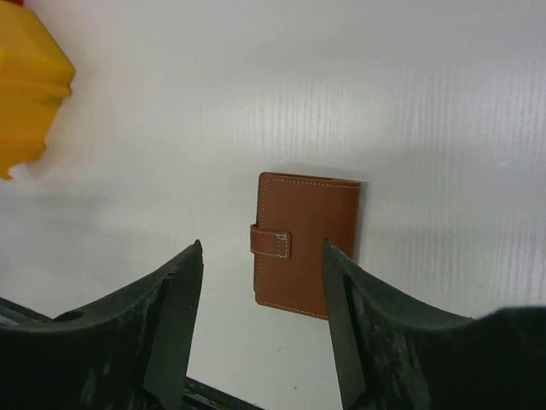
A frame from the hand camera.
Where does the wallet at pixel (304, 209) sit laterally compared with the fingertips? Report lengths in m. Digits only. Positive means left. -0.027
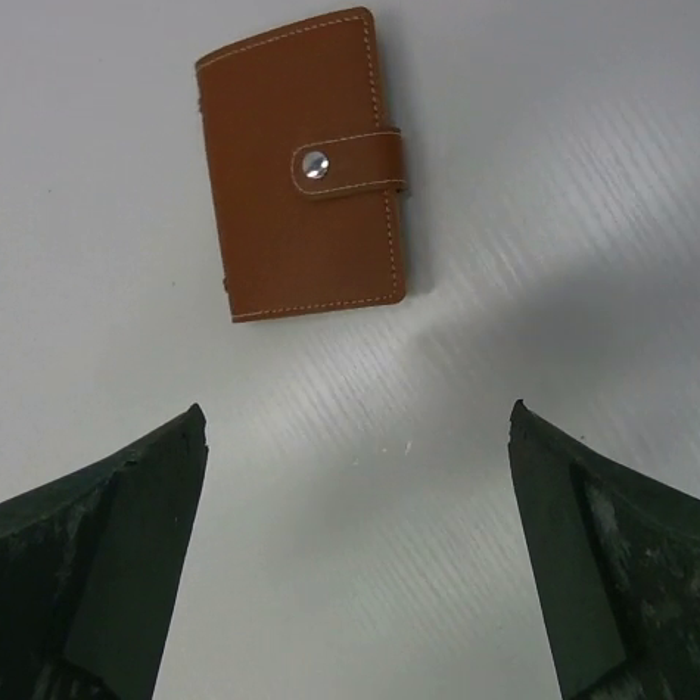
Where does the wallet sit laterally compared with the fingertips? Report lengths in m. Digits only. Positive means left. 0.020
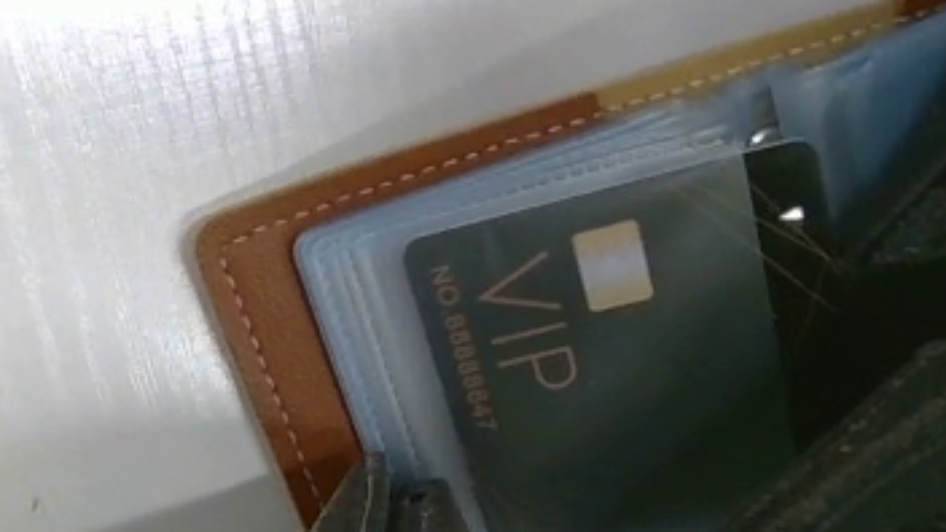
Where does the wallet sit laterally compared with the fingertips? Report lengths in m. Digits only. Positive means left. -0.020
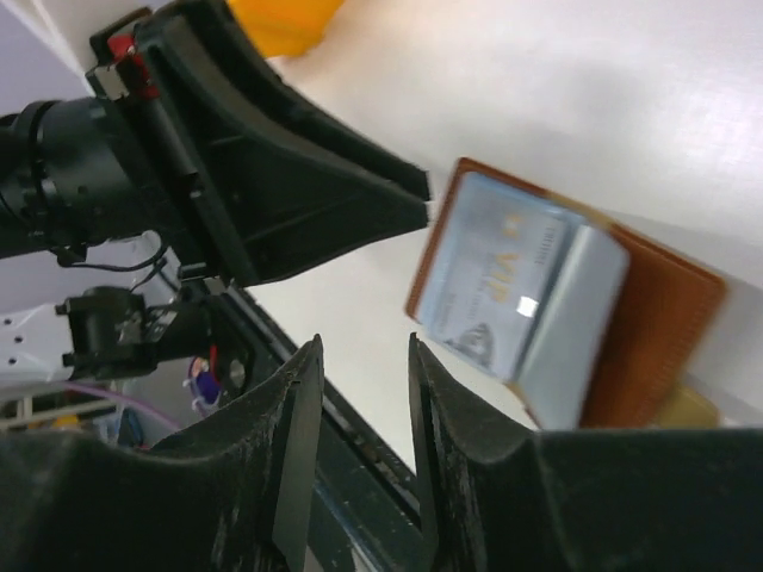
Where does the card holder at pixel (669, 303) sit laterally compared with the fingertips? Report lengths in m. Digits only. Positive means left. -0.119
